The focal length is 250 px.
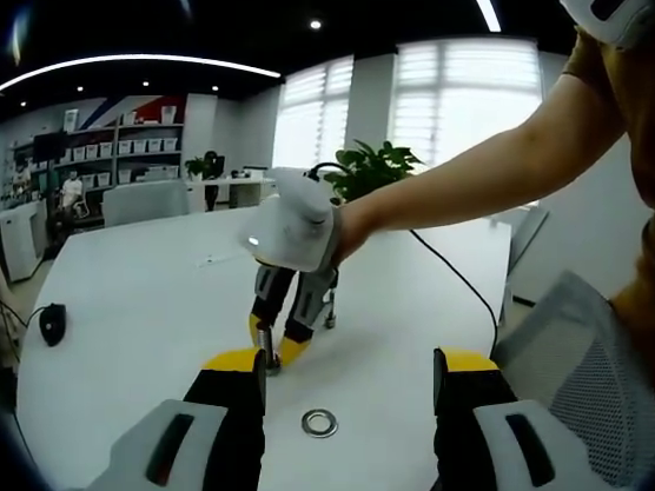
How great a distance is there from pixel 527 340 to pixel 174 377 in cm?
47.7

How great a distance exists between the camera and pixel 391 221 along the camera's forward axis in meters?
0.251

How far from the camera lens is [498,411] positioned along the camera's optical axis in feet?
0.163

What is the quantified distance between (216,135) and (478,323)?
5588 mm

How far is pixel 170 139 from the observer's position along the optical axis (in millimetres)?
3750

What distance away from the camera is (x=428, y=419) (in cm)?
20.0

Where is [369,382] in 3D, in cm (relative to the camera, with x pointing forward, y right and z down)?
(25.9, 4.7, 16.1)

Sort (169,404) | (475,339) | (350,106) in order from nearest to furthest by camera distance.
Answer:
(169,404) < (475,339) < (350,106)

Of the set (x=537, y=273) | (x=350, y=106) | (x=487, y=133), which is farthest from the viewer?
(x=350, y=106)

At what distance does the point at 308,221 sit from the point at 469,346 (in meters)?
0.317

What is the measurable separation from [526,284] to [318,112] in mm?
3495

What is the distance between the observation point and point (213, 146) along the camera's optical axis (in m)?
4.639

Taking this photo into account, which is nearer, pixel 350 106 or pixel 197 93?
pixel 350 106

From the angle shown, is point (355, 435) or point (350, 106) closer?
point (355, 435)

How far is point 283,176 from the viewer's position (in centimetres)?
18.6

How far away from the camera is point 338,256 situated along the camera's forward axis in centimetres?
24.1

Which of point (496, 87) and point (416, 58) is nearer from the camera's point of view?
point (496, 87)

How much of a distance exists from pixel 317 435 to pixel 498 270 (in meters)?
0.712

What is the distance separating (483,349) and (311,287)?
288 millimetres

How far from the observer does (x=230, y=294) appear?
42.0cm

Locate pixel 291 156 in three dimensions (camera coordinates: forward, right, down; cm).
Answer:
(394.9, -61.0, -148.9)

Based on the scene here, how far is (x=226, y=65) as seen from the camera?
3.135m

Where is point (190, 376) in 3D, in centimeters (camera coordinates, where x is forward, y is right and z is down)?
(23.1, -16.3, 15.3)
